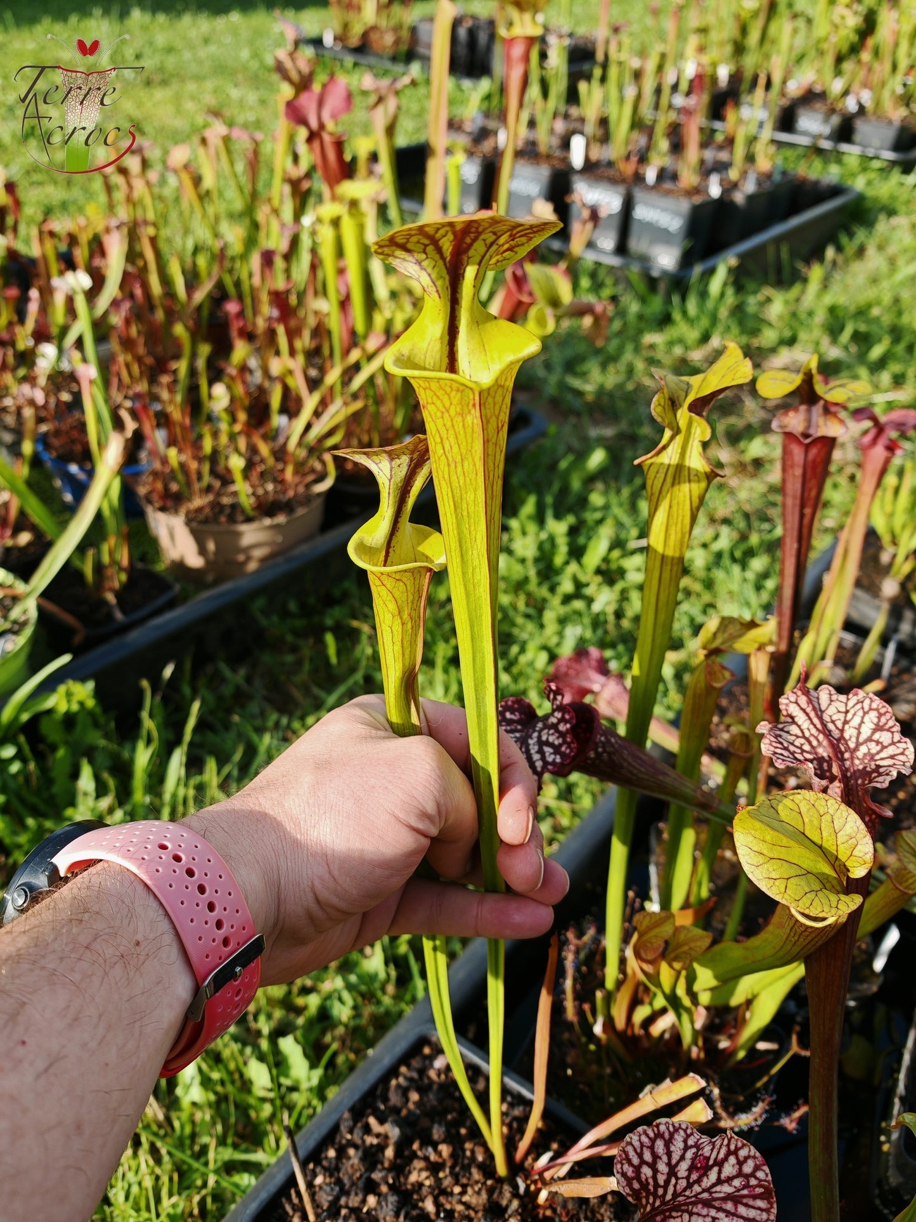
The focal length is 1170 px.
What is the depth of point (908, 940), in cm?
68.1
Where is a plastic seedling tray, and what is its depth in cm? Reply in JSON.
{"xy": [233, 594], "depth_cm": 99.4}
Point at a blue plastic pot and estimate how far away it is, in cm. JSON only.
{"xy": [82, 479], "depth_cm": 108.5}
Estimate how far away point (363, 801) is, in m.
0.513
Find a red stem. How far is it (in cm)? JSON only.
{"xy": [797, 543], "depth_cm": 62.6}
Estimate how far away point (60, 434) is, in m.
1.095
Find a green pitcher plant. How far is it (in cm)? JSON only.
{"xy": [469, 484], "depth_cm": 43.7}
